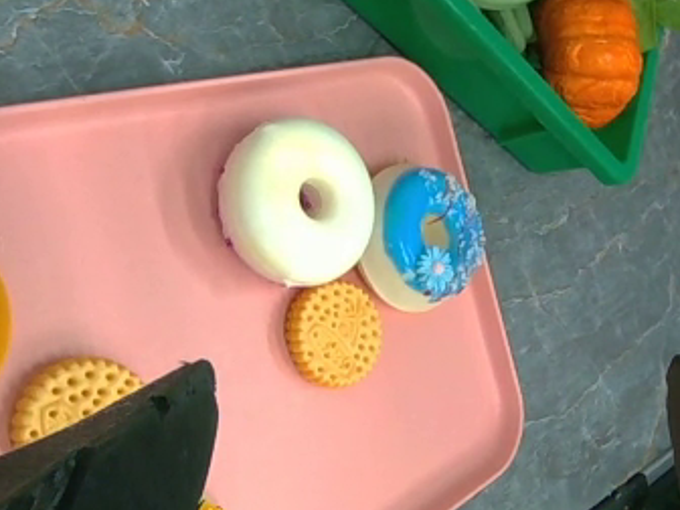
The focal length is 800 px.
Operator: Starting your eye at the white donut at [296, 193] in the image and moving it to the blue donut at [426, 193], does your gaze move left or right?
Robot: right
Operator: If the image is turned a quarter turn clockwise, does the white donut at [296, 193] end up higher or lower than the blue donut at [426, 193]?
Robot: higher
